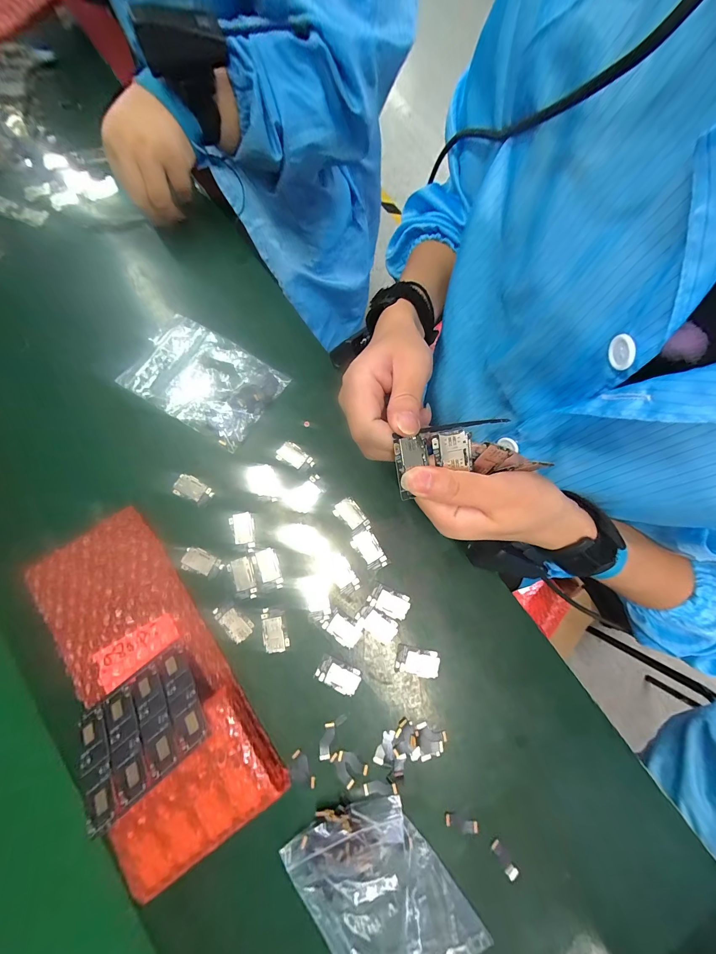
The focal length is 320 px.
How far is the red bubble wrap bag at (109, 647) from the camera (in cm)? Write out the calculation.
Endpoints: (53, 549), (217, 847)
Physical size ≈ 28.4 cm
Apparent size = √((217 − 53)² + (847 − 549)²) = 340 px
Distance from the camera = focal length × physical size / apparent size = 320 × 28.4 / 340 = 26.7 cm
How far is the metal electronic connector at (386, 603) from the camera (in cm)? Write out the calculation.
Endpoints: (371, 593), (408, 612)
Physical size ≈ 3.8 cm
Apparent size = √((408 − 371)² + (612 − 593)²) = 42 px
Distance from the camera = focal length × physical size / apparent size = 320 × 3.8 / 42 = 29.0 cm
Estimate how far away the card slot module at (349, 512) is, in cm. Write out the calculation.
Endpoints: (343, 499), (364, 528)
Physical size ≈ 3.5 cm
Apparent size = √((364 − 343)² + (528 − 499)²) = 36 px
Distance from the camera = focal length × physical size / apparent size = 320 × 3.5 / 36 = 31.1 cm
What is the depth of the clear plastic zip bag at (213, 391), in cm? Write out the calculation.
Endpoints: (150, 340), (264, 411)
Physical size ≈ 13.9 cm
Apparent size = √((264 − 150)² + (411 − 340)²) = 134 px
Distance from the camera = focal length × physical size / apparent size = 320 × 13.9 / 134 = 33.2 cm
